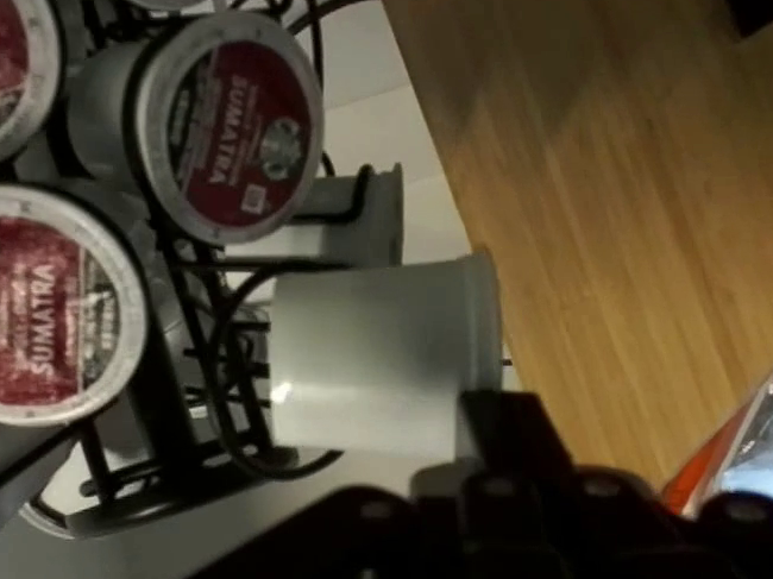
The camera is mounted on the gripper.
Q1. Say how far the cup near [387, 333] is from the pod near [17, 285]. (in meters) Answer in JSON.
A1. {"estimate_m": 0.075}

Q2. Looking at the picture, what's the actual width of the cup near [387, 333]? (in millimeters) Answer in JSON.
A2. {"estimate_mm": 48}

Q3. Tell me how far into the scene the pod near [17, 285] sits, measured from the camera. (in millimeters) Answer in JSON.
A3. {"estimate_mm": 175}

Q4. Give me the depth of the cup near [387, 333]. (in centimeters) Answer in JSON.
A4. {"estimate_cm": 17.7}

